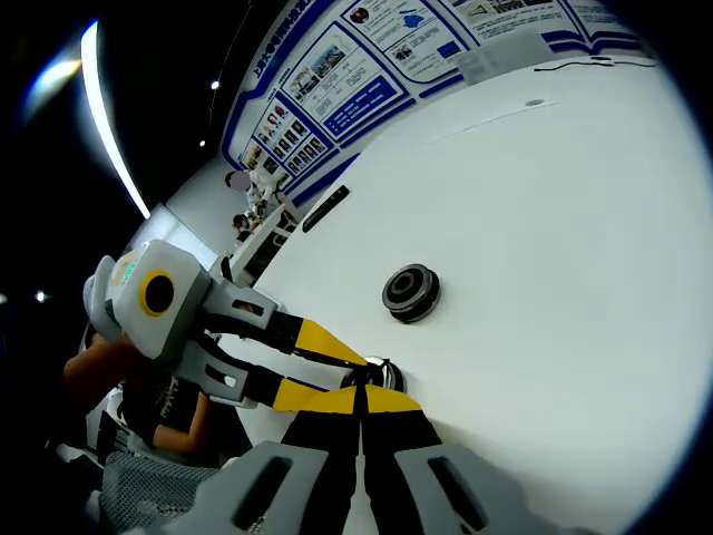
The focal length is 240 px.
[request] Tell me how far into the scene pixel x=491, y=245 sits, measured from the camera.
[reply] The camera's distance to pixel x=491, y=245 comes out to 16.0 cm.
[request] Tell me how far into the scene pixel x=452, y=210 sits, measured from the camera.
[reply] The camera's distance to pixel x=452, y=210 comes out to 22.3 cm.
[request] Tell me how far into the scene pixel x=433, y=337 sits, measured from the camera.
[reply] The camera's distance to pixel x=433, y=337 comes out to 14.8 cm.
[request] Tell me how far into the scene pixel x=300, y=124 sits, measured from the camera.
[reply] The camera's distance to pixel x=300, y=124 comes out to 238.7 cm.
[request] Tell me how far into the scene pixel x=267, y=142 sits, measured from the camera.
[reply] The camera's distance to pixel x=267, y=142 comes out to 283.1 cm.
